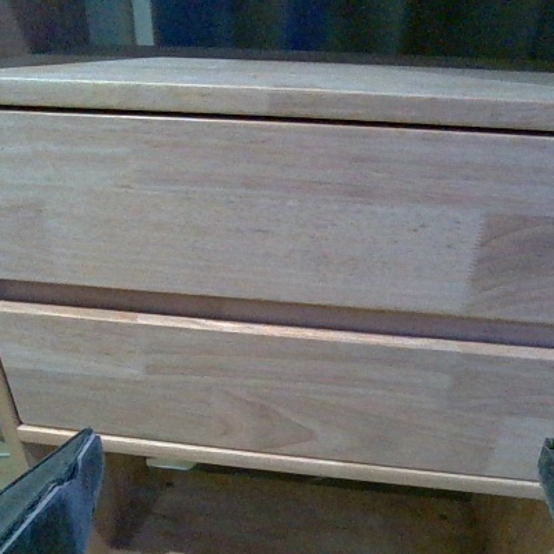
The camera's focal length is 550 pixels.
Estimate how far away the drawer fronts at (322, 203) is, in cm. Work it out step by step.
Actual size ≈ 12.3 cm
Opposite edges: (317, 303), (327, 125)
Apparent size = √((327 - 317)² + (303 - 125)²) = 178 px
Distance = focal length · actual size / apparent size = 550 · 12.3 / 178 = 38.0 cm
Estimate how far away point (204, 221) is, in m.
0.381
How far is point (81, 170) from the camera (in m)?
0.372
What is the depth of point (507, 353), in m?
0.409
